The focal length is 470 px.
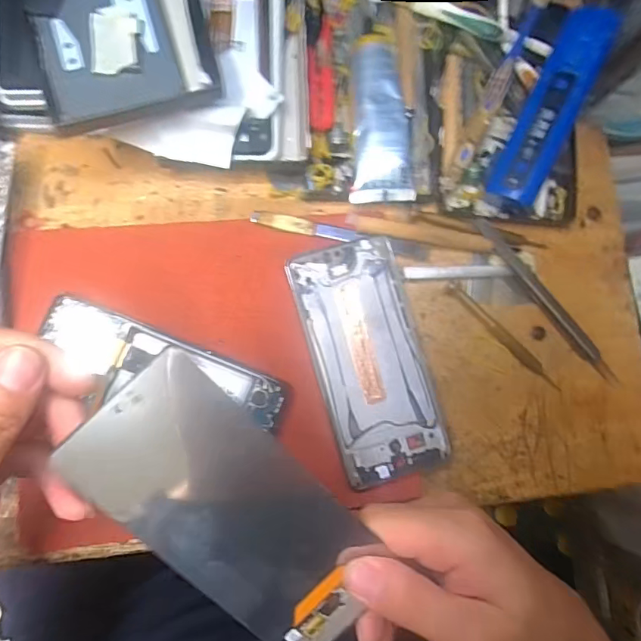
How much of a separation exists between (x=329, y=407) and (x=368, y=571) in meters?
0.12

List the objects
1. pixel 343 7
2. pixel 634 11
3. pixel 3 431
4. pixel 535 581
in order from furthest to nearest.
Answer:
pixel 343 7, pixel 634 11, pixel 535 581, pixel 3 431

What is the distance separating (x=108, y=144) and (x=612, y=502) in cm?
55.2

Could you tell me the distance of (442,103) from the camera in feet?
1.15

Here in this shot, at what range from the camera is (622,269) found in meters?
0.37

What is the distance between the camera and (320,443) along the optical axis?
309 mm

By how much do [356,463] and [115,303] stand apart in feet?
0.63

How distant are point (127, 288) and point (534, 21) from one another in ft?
1.13

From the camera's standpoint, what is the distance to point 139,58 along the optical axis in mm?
273

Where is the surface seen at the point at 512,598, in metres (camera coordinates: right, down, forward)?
(0.085, 0.124, 0.209)

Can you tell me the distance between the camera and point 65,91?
266 mm

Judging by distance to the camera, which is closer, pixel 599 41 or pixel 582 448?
pixel 599 41

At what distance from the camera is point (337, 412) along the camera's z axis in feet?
1.03

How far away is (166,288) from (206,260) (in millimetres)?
33

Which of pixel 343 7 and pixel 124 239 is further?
pixel 343 7

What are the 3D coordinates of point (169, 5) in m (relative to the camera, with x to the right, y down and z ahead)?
(-0.088, -0.184, 0.277)

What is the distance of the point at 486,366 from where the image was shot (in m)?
0.34

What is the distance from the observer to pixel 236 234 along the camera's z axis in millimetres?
327

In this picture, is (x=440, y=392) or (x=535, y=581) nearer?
(x=535, y=581)

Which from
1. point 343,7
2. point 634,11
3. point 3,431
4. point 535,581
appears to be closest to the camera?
point 3,431

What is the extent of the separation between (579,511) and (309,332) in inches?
15.91

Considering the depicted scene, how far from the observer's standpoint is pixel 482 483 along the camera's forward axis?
32.9 centimetres

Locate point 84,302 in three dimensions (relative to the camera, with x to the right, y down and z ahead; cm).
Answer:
(-15.2, -1.2, 29.8)
